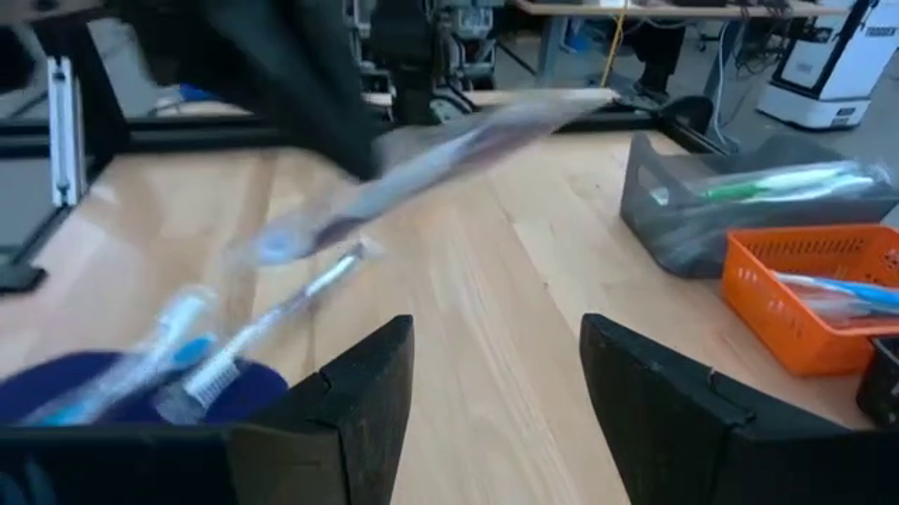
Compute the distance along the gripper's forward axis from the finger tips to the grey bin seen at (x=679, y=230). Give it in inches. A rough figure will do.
11 in from the fingertips.
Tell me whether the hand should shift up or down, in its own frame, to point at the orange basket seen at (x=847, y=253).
In the end effector's frame, pointing straight at the orange basket seen at (x=847, y=253) requires the gripper to move down.
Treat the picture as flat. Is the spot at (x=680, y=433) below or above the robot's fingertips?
In the picture, the spot at (x=680, y=433) is below the robot's fingertips.
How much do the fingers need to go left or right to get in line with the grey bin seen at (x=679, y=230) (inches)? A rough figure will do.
Best guess: 7 in to the right.
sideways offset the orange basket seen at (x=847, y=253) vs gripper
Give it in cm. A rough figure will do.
Roughly 32 cm to the right for the orange basket seen at (x=847, y=253).
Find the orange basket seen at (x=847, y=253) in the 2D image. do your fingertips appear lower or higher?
In the 2D image, the fingertips appear lower than the orange basket seen at (x=847, y=253).
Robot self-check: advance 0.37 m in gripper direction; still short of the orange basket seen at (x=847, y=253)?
no
